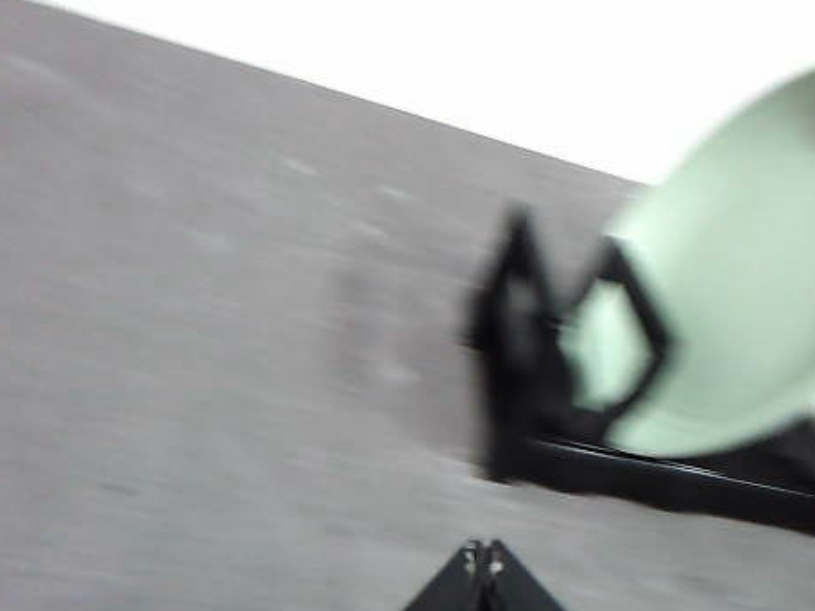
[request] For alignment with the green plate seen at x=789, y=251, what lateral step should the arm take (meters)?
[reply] Right: 0.135 meters.
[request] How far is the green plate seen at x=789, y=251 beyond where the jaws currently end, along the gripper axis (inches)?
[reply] 9.7 inches.
